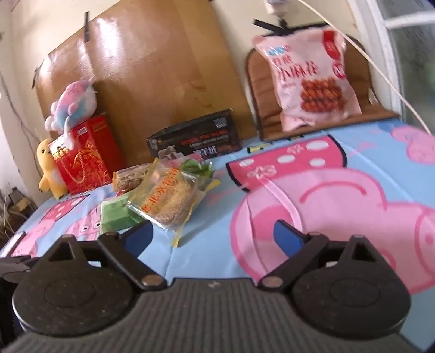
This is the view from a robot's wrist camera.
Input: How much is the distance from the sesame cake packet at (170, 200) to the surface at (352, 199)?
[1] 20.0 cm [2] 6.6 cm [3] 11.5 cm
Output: 1
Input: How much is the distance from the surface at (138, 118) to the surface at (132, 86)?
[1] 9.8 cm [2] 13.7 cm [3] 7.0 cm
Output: 1
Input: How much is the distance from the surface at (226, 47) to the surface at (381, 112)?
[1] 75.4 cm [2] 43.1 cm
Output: 2
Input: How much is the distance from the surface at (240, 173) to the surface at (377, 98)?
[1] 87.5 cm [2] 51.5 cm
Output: 2
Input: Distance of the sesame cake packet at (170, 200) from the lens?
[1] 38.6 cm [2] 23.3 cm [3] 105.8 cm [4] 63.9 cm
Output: 2
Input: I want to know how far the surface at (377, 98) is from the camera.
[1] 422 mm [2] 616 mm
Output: 1
